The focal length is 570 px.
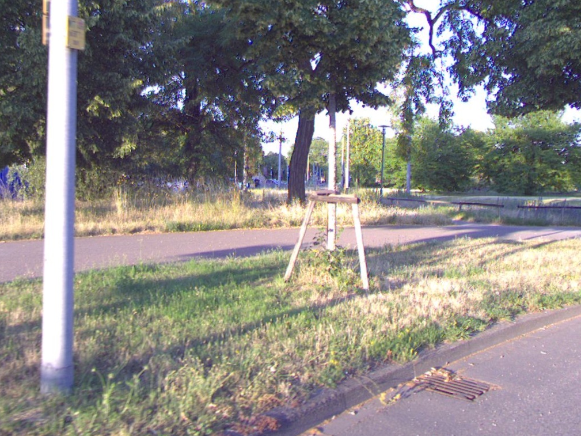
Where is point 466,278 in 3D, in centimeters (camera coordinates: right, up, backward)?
(243, -81, -874)

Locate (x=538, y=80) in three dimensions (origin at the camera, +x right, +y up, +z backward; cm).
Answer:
(560, 305, -1414)

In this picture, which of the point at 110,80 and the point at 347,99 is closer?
the point at 347,99

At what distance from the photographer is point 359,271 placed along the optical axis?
8.22 metres

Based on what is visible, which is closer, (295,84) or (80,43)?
(80,43)

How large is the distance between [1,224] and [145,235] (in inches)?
134

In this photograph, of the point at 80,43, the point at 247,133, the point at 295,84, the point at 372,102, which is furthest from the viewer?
the point at 247,133

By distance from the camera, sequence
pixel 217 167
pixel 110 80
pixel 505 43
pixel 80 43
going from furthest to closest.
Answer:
pixel 217 167, pixel 505 43, pixel 110 80, pixel 80 43

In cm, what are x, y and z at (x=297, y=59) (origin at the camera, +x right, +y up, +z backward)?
(8, 199, -749)

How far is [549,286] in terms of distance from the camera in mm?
8484

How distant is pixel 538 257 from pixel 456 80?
8.23 metres

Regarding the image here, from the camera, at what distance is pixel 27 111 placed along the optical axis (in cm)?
1168

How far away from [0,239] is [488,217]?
18272mm

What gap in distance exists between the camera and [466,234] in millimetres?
16244

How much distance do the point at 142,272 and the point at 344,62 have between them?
3818 mm

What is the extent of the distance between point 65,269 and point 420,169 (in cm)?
5743

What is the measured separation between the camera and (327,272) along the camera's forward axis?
310 inches

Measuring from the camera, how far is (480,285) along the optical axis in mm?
8256

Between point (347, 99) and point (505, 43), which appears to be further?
point (505, 43)

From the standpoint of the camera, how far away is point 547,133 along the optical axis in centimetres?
5785

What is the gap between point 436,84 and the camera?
2052 cm

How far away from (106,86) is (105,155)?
2.31 metres

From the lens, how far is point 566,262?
11.3m
